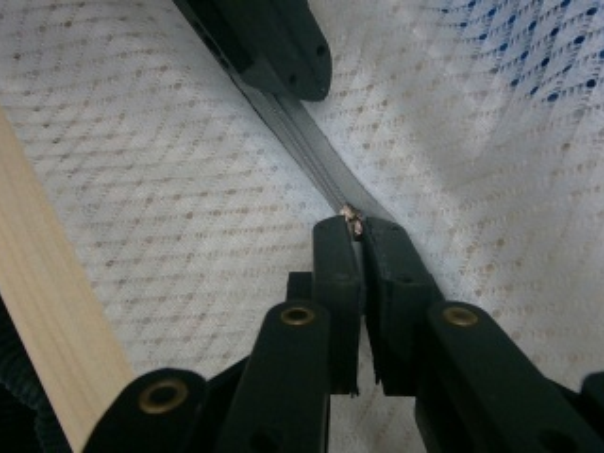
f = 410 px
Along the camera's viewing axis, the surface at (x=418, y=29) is 11.0 cm out.
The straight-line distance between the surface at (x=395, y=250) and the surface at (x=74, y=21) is 12.2 cm.
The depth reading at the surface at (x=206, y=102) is 12.4 cm.
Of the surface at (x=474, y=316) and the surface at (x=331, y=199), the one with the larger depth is the surface at (x=331, y=199).
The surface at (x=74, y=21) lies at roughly 12.9 cm from the camera.
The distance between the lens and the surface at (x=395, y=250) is 8.0 cm.
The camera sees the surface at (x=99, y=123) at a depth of 12.9 cm.
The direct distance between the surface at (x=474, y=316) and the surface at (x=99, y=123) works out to 12.0 cm.
